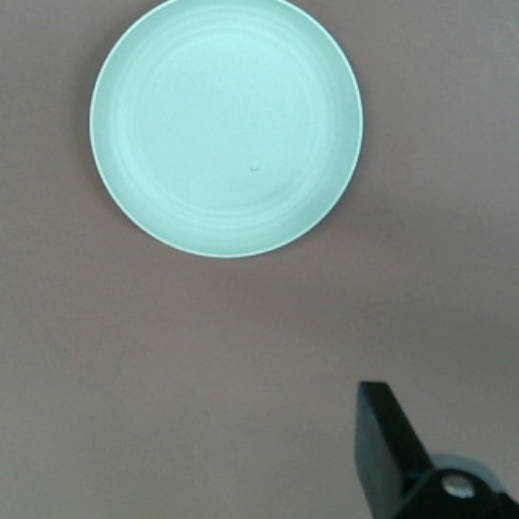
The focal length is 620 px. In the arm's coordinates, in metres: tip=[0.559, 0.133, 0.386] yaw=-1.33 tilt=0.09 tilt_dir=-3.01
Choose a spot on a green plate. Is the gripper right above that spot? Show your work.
Green plate: pixel (224, 123)
Going straight down, the gripper lands at: (208, 151)
Error right in the image ~ 0.013 m
Error up in the image ~ 0.025 m
Image right, in the arm's axes = (cos(yaw), sin(yaw)) = (cos(-1.33), sin(-1.33)) = (0.238, -0.971)
Image up, in the arm's axes = (-sin(yaw), cos(yaw)) = (0.971, 0.238)
Move = error right * image right + error up * image up = 0.013 * (0.238, -0.971) + 0.025 * (0.971, 0.238) = (0.027, -0.007) m
New position = tip + move = (0.559, 0.133) + (0.027, -0.007) = (0.586, 0.126) m
Length of the move = sqrt(0.027**2 + (-0.007)**2) = 0.028 m
Lined up (within 0.02 m)? 0.028 >= 0.02, so no
